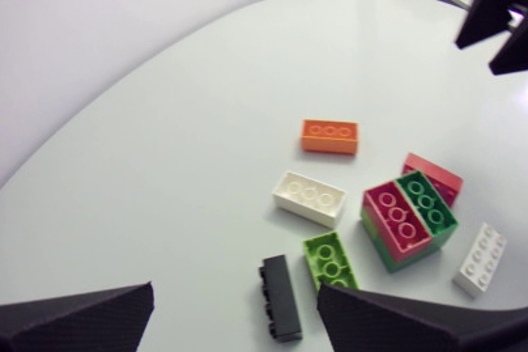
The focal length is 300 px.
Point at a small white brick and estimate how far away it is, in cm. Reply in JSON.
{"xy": [306, 196], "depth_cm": 27.1}
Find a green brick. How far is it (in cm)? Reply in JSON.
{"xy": [330, 267], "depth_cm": 22.5}
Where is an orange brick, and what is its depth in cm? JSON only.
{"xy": [330, 136], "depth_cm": 30.1}
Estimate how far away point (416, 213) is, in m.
0.204
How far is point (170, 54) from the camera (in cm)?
57.3
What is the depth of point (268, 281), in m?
0.219
